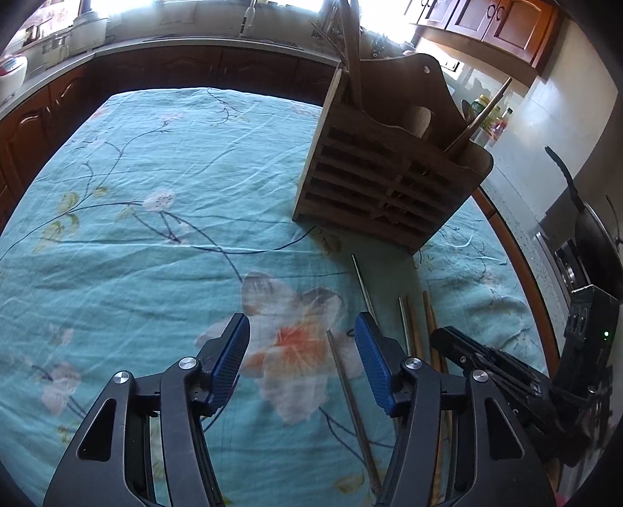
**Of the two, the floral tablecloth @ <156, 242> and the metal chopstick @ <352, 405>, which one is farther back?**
Looks like the floral tablecloth.

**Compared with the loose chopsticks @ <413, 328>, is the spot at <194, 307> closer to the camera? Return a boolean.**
True

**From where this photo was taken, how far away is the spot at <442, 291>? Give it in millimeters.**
Looks like 225 millimeters.

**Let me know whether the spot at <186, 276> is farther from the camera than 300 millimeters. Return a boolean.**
False

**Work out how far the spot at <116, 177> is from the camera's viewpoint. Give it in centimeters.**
Roughly 18.9 centimeters.

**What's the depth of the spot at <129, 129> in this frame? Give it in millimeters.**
About 241 millimeters from the camera.

